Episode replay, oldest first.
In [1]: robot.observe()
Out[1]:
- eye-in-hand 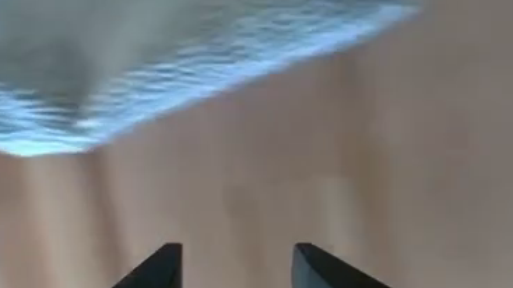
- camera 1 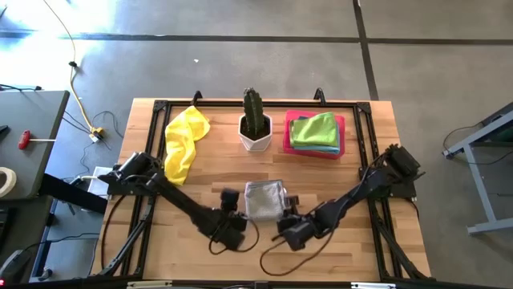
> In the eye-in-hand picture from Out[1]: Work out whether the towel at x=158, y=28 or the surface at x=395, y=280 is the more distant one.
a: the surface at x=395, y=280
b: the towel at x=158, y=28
b
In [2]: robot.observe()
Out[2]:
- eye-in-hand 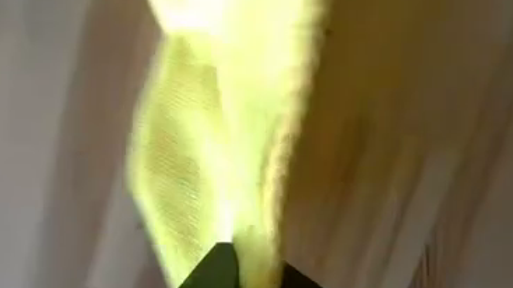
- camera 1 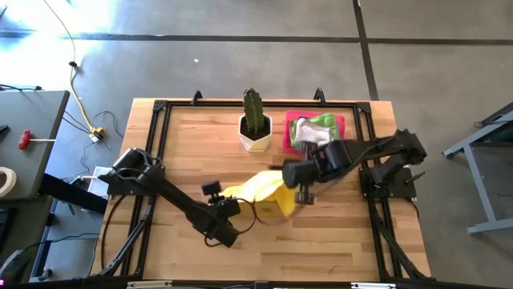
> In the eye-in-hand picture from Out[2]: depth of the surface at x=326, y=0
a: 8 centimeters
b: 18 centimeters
b
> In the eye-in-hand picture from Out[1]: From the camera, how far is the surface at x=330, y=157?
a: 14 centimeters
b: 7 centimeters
a
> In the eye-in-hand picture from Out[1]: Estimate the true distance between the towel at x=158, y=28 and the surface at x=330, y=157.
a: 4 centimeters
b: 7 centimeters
b
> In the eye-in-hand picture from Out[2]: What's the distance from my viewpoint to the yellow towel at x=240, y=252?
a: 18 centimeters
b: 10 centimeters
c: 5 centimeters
b
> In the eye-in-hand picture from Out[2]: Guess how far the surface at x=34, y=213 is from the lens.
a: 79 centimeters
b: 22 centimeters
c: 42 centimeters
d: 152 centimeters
b
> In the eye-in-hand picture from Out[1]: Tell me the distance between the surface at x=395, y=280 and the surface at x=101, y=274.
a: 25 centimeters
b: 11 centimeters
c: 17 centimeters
b
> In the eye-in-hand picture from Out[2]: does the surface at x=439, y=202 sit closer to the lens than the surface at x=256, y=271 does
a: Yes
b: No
b
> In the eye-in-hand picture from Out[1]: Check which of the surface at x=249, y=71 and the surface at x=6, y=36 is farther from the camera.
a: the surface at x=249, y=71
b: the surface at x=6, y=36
b
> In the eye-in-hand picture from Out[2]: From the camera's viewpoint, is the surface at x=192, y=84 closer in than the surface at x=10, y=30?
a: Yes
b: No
a
